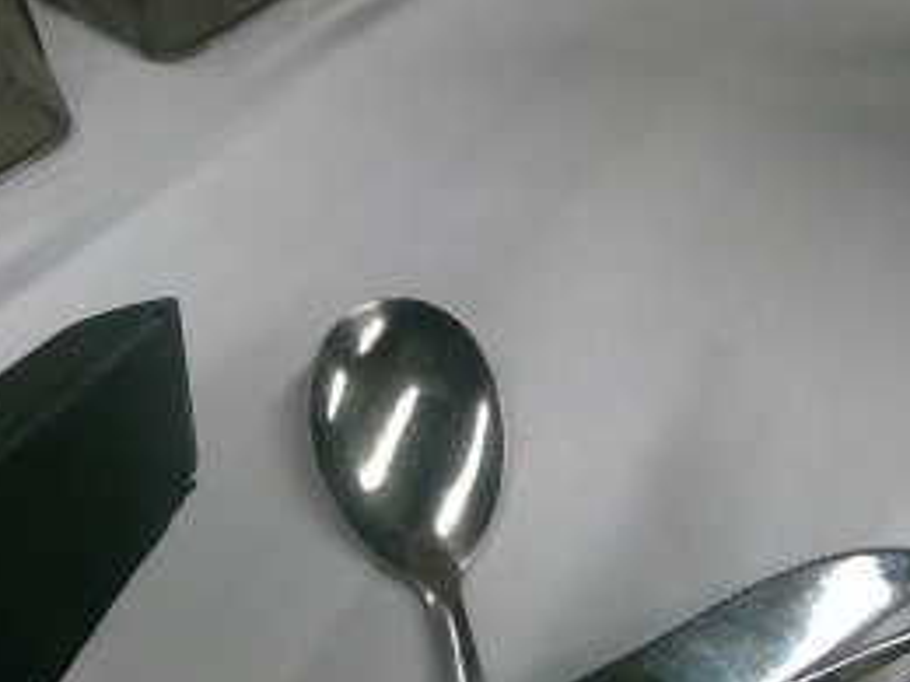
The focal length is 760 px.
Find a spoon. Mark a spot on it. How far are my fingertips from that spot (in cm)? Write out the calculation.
Where the fingertips would meet: at (555, 323), depth ≈ 11.4 cm
Spoon: at (407, 435), depth ≈ 13.7 cm
Forward = object depth − fingertip depth = 13.7 − 11.4 = 2.3 cm
Right of the fingertips ≈ -2.4 cm
Down from the fingertips ≈ 2.2 cm
Distance = √(forward² + right² + down²) = √(2.3² + (-2.4)² + 2.2²) = 4.0 cm
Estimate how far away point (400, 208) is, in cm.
18.7
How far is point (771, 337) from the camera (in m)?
0.172
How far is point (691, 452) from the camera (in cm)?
15.1
